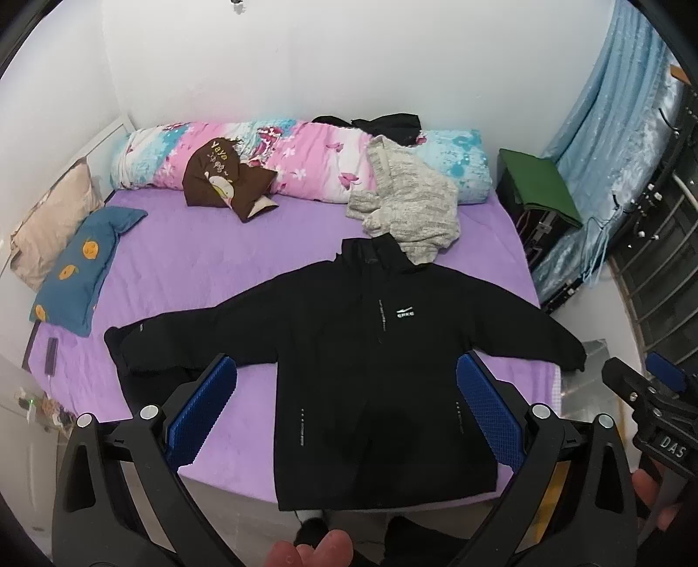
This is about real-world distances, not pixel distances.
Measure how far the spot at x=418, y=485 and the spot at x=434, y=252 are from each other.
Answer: In the real scene, the spot at x=418, y=485 and the spot at x=434, y=252 are separated by 0.717 m, point to point.
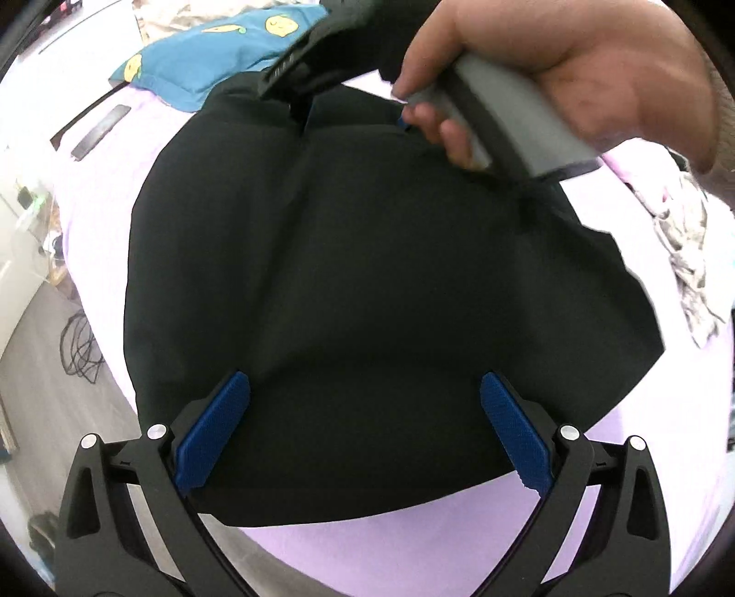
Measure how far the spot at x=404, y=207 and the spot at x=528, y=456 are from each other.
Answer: In the real scene, the spot at x=404, y=207 and the spot at x=528, y=456 are separated by 0.116 m, point to point.
